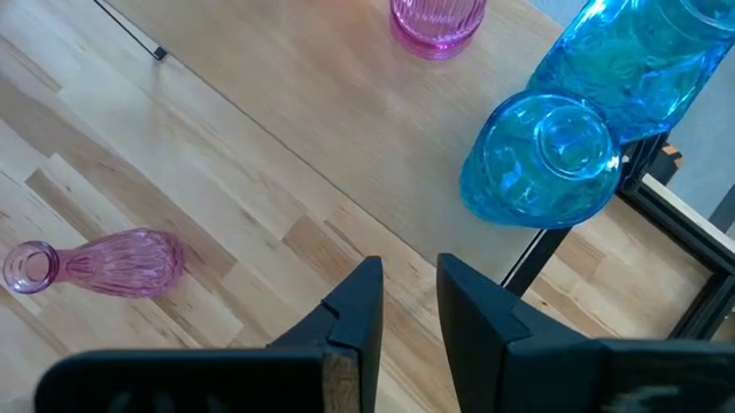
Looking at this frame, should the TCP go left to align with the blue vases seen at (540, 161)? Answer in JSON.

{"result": false}

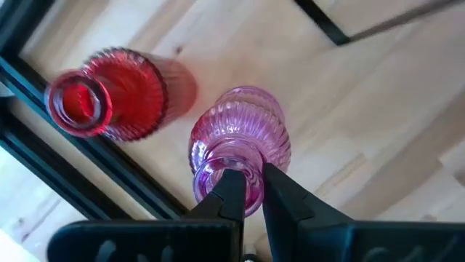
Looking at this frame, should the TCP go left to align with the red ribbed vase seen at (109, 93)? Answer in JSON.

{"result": true}

